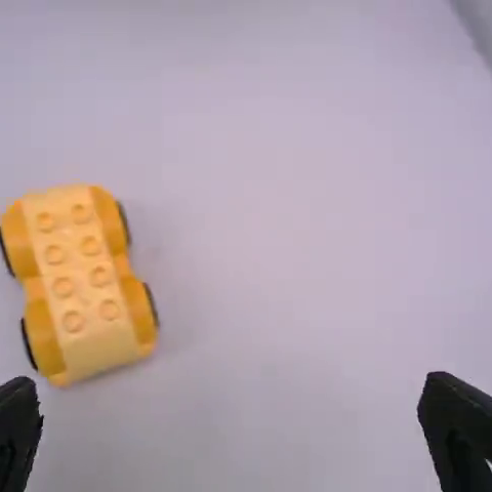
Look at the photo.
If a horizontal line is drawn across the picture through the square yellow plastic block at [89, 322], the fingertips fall below it.
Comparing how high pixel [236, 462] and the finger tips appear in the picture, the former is lower.
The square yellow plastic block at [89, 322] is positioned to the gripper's left.
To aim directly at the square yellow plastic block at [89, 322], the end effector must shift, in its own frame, down.
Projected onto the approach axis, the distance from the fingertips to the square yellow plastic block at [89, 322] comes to 3.0 in.
